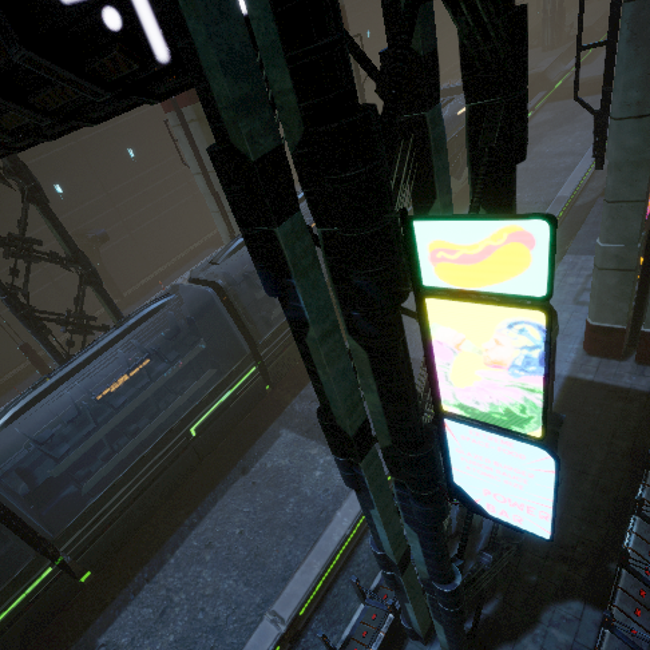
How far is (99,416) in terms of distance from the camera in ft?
40.6

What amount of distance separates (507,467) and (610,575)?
7.51 m

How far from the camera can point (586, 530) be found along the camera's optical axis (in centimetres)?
945

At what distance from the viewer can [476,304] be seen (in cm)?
286

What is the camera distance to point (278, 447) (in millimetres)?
15081

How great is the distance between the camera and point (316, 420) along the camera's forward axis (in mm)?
15697

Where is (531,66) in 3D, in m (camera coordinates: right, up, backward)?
(19.75, 24.80, -45.53)

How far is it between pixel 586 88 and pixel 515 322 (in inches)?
1763

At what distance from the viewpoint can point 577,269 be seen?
17.1 metres

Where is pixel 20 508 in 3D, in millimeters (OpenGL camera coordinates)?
(-7592, -4593, -9741)

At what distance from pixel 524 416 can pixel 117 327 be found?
465 inches

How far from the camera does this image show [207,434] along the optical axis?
13859mm

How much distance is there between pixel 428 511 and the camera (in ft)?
15.4

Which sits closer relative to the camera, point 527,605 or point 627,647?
point 627,647

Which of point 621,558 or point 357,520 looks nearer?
point 621,558

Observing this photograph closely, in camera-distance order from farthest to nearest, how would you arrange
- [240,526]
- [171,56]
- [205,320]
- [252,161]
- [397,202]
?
[205,320] > [240,526] > [397,202] > [171,56] > [252,161]

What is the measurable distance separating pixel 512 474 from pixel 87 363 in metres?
11.3

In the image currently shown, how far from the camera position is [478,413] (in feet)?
11.4

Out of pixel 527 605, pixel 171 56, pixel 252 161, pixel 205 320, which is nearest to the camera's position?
pixel 252 161

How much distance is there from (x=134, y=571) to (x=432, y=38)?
1487 centimetres

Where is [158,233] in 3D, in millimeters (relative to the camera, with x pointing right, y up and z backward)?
(-12037, 6473, -30444)

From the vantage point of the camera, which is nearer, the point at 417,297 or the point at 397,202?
the point at 417,297

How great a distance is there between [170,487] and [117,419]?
126 inches
